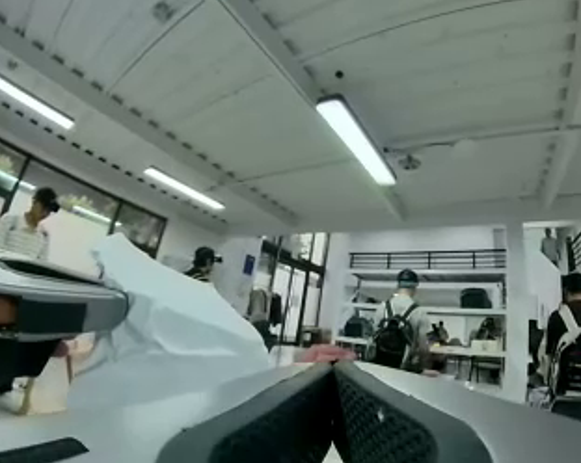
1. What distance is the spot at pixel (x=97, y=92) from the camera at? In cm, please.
Close to 248.2 cm.
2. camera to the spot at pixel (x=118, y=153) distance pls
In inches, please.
150.6 in from the camera.
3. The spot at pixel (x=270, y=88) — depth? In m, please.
I'd say 2.152 m.
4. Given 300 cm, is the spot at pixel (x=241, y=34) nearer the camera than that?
yes
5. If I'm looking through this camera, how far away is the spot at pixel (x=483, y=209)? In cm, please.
The depth is 305.3 cm.
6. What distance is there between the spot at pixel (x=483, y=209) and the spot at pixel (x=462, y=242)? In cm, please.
Just about 386.3 cm.
